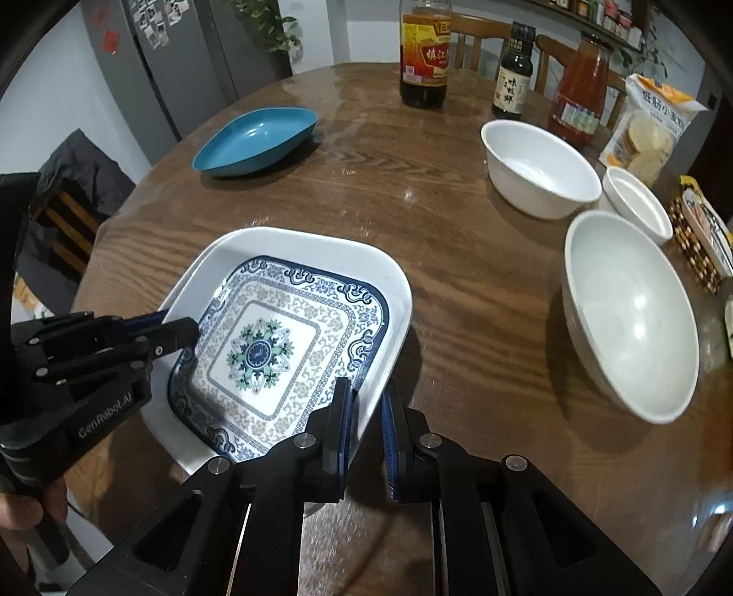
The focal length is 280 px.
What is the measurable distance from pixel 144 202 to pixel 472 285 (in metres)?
0.383

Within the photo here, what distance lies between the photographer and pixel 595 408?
13.5 cm

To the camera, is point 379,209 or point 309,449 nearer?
point 309,449

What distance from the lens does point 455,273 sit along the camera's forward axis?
0.602ft

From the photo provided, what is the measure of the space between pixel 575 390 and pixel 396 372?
0.401ft

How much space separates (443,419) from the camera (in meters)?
0.144

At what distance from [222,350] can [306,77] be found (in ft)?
1.758

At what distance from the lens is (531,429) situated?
13.6 centimetres

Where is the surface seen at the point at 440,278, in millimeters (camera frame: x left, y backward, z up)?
(-51, -182, 24)

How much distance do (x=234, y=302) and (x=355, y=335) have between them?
0.277 feet

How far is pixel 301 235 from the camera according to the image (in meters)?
0.163

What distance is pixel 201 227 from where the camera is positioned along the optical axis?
22.1cm

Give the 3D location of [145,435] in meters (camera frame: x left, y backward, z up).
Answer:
(0.154, -0.141, -0.086)

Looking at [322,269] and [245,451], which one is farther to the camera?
[322,269]

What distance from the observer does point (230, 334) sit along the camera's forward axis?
158 mm

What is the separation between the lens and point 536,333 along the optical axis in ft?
0.528

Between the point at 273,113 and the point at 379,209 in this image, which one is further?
the point at 273,113

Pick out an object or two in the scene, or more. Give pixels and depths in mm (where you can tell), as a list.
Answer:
- blue dish (254, 139): 275 mm
- big bowl (631, 316)
